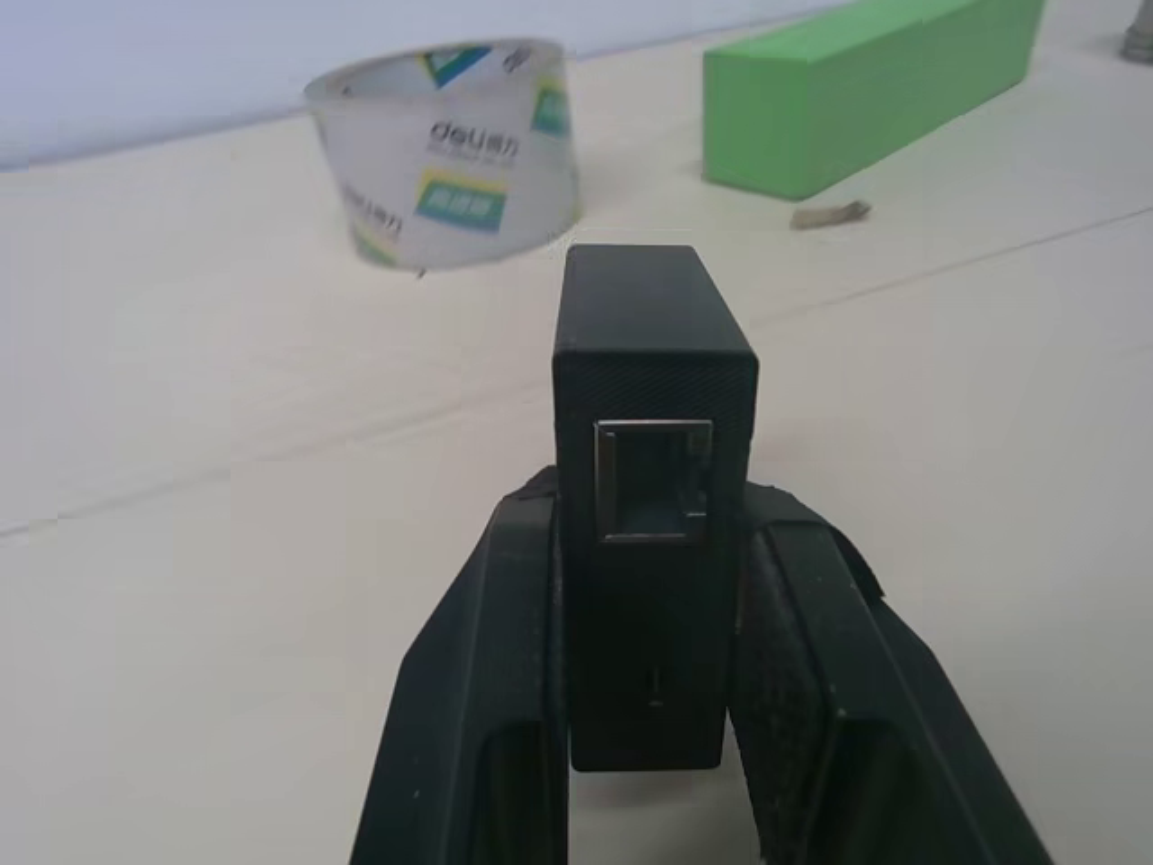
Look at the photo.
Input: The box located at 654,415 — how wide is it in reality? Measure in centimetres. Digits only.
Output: 1.9
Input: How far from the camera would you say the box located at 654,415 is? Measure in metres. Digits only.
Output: 0.072
